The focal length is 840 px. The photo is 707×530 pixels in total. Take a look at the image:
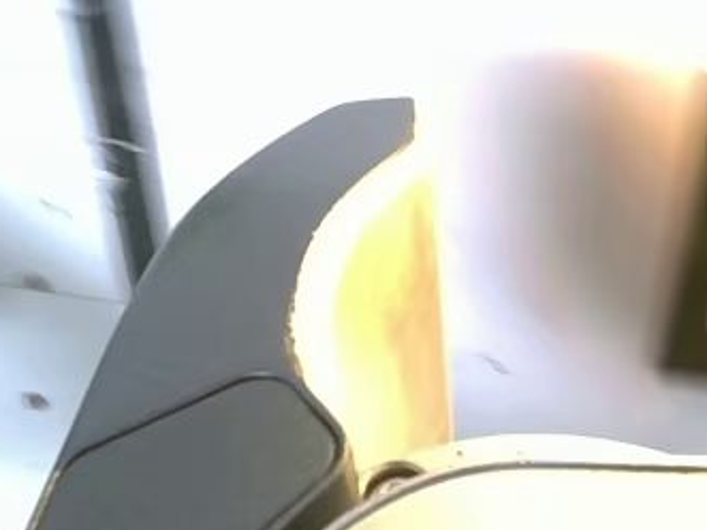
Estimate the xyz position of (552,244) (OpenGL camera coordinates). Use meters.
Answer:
(0.062, 0.006, -0.257)

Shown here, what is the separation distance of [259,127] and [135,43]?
4.5 centimetres

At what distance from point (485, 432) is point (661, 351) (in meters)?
0.074

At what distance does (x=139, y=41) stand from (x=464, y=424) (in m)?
0.174

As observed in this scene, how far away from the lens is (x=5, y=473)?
409 millimetres

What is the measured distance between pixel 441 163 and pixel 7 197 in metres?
0.161

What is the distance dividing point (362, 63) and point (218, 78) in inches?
1.83

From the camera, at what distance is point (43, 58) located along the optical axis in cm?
27.0

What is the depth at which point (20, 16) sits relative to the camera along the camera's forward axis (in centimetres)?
26.3

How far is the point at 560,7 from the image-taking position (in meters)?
0.214

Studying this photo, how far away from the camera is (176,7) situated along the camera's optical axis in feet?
0.807

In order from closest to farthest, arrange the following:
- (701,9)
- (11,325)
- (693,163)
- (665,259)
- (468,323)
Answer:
(701,9)
(693,163)
(665,259)
(468,323)
(11,325)

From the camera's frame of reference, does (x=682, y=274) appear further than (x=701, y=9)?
Yes

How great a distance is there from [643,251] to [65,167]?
195mm

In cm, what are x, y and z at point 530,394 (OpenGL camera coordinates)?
(6.3, -4.5, -29.5)

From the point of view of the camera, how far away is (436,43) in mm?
230

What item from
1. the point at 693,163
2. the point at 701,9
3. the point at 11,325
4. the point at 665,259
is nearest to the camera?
the point at 701,9

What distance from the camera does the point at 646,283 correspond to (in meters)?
0.256

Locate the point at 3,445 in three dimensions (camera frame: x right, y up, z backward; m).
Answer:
(-0.156, -0.080, -0.396)

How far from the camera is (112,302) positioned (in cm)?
32.4

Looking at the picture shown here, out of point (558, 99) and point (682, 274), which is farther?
point (682, 274)

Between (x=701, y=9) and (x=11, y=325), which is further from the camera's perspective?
(x=11, y=325)

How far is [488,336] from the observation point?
0.935 ft
